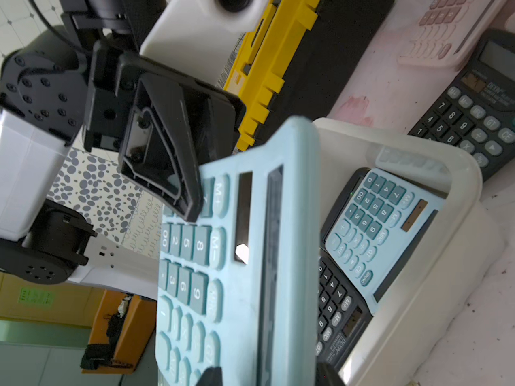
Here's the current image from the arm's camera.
- Working leftmost-first in the camera view, which should be grasped before the other, the black calculator at (505, 102) or the light blue calculator at (238, 276)?
[1] the black calculator [2] the light blue calculator
- [2]
- Asked to hand over the left-hand one of the two as seen in the picture, which would you give, the light blue calculator at (238, 276) or the black calculator at (505, 102)?
[1] the black calculator [2] the light blue calculator
- [2]
- After exchanging the positions of the light blue calculator at (238, 276) and the black calculator at (505, 102), would the camera see the black calculator at (505, 102) as the more distant of the two?
[1] no [2] yes
- [1]
